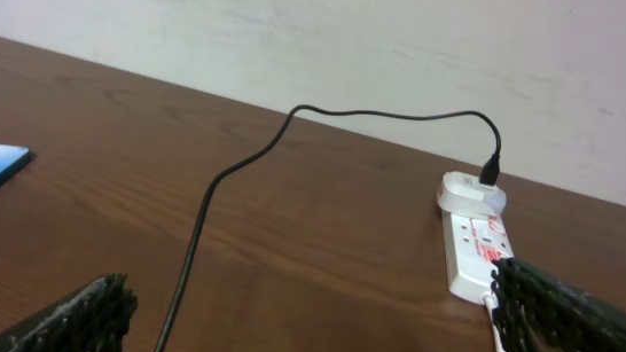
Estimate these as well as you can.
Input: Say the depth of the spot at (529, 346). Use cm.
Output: 8.4cm.
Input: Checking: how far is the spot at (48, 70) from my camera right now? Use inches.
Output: 24.4in.
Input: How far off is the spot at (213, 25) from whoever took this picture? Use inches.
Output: 23.3in.
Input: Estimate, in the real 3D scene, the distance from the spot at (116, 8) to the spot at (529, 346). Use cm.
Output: 73.9cm.
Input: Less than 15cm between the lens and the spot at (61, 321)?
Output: Yes.
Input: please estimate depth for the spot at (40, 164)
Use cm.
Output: 39.6cm.
